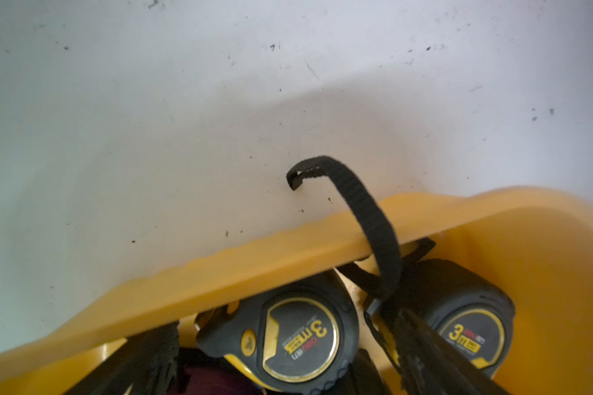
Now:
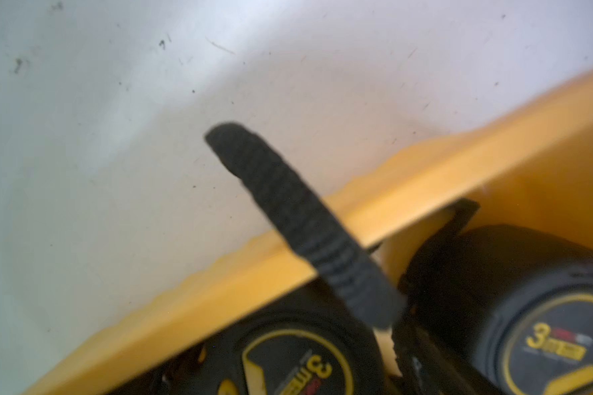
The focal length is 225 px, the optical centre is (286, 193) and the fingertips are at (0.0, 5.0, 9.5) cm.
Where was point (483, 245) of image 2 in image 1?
[433, 270]
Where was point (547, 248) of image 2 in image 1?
[470, 278]
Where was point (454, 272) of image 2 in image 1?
[412, 283]
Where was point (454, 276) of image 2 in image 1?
[411, 286]
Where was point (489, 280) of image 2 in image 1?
[434, 291]
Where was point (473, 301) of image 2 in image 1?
[423, 303]
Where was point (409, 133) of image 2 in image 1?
[408, 186]
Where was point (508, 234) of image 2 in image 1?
[449, 268]
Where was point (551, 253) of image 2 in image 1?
[471, 281]
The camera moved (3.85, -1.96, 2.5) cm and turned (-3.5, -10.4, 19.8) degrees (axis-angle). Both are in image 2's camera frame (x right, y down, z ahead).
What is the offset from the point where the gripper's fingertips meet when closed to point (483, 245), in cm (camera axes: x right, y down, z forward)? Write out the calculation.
Same point in image 1: (433, 270)
Lens distortion: small
With the camera's turn undone = (433, 270) rotated by (3.5, 10.4, -19.8) degrees = (516, 197)
Parallax in y = 197 - 245 = -48 px
Pixels from centre = 197 - 193 = 4 px
Depth = (focal length × move down - pixels from centre × move ahead) / parallax = (225 × (-1.96) - 4 × 2.5) / (-48) = (-441 - 10) / (-48) = -451 / (-48) = 9.4 cm
Right of the camera ≈ 8.3 cm
Down from the camera ≈ 2.0 cm
From the fingertips = (right, down, depth) - fingertips = (8.3, 2.0, 9.4) - (0.0, 5.0, 9.5) = (8.3, -3.0, -0.1) cm
Between the fingers? no
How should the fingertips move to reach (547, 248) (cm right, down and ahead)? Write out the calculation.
Same point in image 1: (470, 278)
Lens distortion: small, but non-square pixels can throw off triangulation
Depth ≈ 7.8 cm
Right of the camera = (x - centre x) × depth / focal length = (547 - 286) × 7.8 / 225 = 9.0 cm
Down from the camera = (y - centre y) × depth / focal length = (248 - 193) × 7.8 / 225 = 1.9 cm
From the fingertips = (right, down, depth) - fingertips = (9.0, 1.9, 7.8) - (0.0, 5.0, 9.5) = (9.0, -3.1, -1.7) cm
Between the fingers? no
